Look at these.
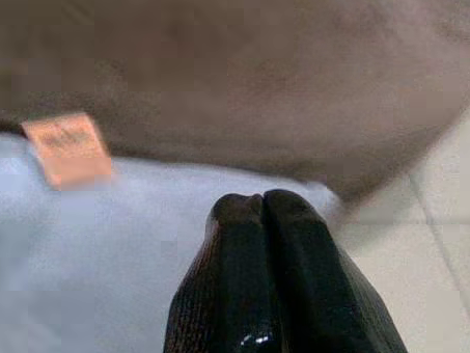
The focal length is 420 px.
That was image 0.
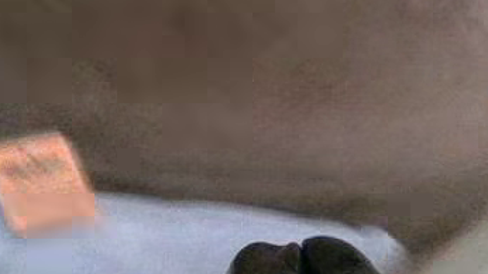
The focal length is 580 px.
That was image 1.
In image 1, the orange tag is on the left.
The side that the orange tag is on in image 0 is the left.
